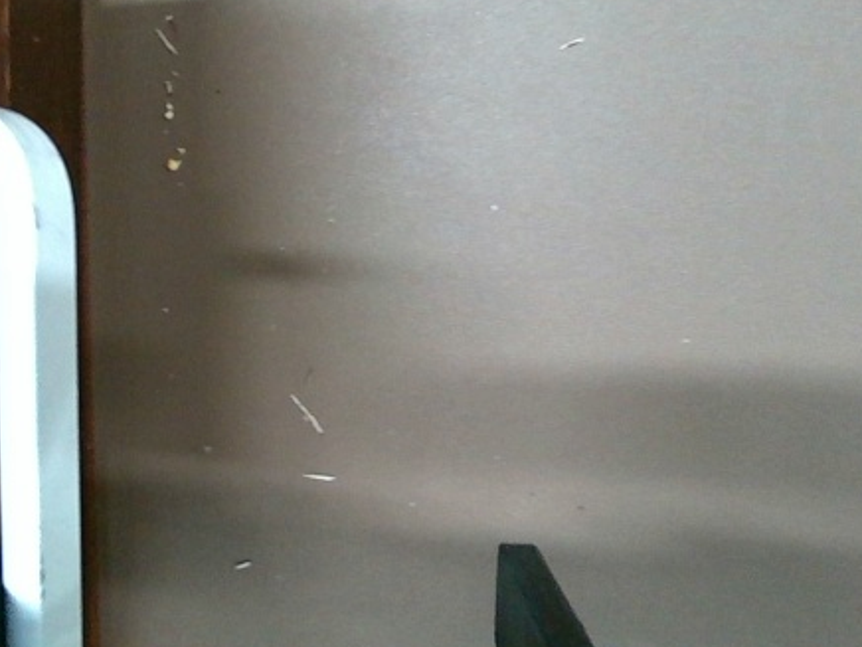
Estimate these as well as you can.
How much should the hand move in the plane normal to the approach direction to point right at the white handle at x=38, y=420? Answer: 3.5 cm left, 4.2 cm up.
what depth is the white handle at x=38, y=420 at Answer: 12.2 cm.
